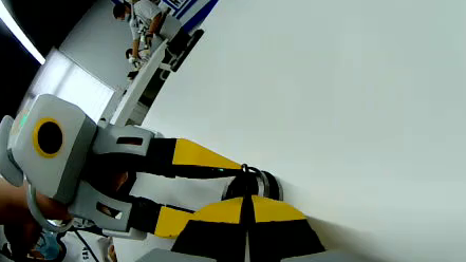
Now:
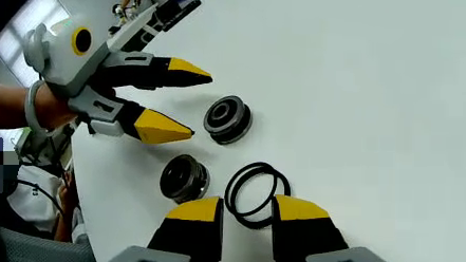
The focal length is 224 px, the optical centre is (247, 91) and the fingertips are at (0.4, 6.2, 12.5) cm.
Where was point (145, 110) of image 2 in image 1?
[162, 208]
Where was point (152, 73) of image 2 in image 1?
[155, 165]
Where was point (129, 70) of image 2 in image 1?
[125, 157]
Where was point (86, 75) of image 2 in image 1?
[73, 173]
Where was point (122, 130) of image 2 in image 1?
[143, 234]
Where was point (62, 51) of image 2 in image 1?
[30, 156]
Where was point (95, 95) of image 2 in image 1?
[96, 194]
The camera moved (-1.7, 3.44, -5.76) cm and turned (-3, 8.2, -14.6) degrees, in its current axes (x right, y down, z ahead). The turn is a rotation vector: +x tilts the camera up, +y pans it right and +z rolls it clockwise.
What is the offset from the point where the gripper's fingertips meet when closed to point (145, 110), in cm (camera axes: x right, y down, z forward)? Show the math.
In image 1: (162, 208)
Lens distortion: too large to triangulate
Estimated depth: about 18.1 cm
Right of the camera: about -8.9 cm
Down from the camera: about 1.6 cm
Offset = (right, down, depth) - fingertips = (-8.9, 1.6, 18.1) - (0.4, 6.2, 12.5) = (-9.3, -4.6, 5.6) cm
Would closing now pinch that exact spot? no
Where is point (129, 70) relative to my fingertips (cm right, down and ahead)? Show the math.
In image 1: (125, 157)
Lens distortion: too large to triangulate
Estimated depth: about 21.1 cm
Right of the camera: about -12.4 cm
Down from the camera: about -2.3 cm
Offset = (right, down, depth) - fingertips = (-12.4, -2.3, 21.1) - (0.4, 6.2, 12.5) = (-12.8, -8.5, 8.6) cm
Would closing now pinch that exact spot? no
